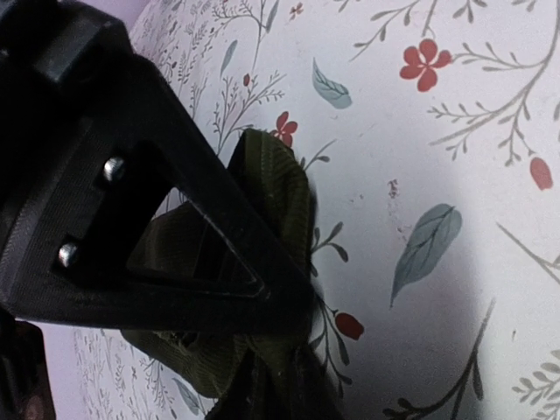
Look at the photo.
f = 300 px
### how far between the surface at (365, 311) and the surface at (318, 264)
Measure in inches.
0.9 in

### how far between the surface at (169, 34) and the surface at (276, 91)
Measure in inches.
9.1 in

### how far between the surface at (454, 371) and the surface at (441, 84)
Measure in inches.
3.2 in

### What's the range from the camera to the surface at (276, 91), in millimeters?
128 mm

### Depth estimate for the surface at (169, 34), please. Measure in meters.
0.274 m

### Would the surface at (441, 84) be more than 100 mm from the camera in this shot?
Nope

